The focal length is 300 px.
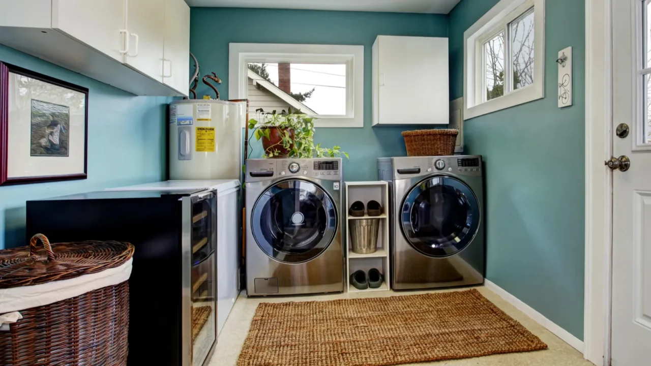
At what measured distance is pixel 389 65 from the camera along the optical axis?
253 centimetres

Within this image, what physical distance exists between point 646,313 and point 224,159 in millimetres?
2424

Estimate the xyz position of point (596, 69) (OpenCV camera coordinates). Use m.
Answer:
(1.22, -0.51, 1.36)

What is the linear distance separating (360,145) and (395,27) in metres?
1.15

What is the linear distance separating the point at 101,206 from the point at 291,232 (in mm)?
1246

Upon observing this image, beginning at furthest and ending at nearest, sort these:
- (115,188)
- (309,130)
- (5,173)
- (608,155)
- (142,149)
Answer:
(309,130), (142,149), (115,188), (608,155), (5,173)

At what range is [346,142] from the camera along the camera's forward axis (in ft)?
9.13

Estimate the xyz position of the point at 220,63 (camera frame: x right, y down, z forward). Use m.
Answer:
(-0.94, -1.07, 2.70)

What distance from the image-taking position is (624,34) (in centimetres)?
127

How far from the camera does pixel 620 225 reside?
1301 mm

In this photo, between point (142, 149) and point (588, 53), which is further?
point (142, 149)

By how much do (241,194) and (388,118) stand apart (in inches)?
55.7

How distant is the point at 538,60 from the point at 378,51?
46.7 inches

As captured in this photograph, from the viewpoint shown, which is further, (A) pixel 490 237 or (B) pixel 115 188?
(A) pixel 490 237

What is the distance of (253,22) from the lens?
2711mm

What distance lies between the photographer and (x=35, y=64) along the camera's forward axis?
117cm

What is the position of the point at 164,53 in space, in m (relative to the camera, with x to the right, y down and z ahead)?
(-0.87, -0.70, 1.63)

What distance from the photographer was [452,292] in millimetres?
2180

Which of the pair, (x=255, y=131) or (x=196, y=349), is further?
(x=255, y=131)

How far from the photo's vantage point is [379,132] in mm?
2809

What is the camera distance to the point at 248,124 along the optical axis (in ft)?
8.04

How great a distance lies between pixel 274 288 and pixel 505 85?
7.36 feet

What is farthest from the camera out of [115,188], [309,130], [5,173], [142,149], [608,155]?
[309,130]
